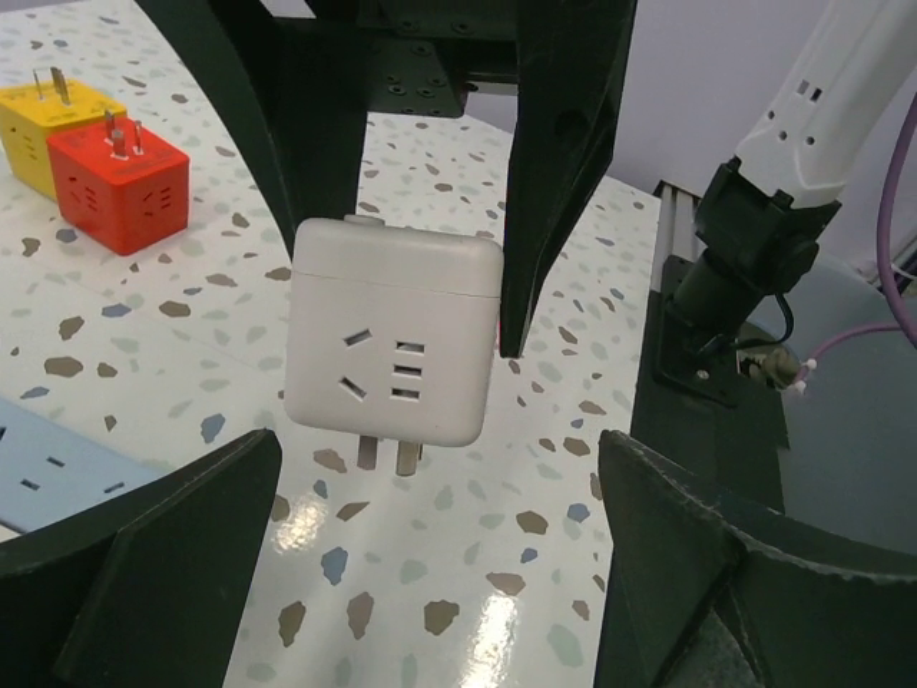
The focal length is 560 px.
Which side of the image would the plug near 390,366 move toward on its way to the red cube near 122,188, the left or the right? left
If the fingers spread to 10 cm, is the red cube near 122,188 narrow enough for them? yes
For horizontal centring in the photo, must the yellow cube near 36,122 travel left or right? right
Suppose the plug near 390,366 doesn't move. Would the red cube near 122,188 have to travel farther from the camera or closer to the camera to reach it? closer
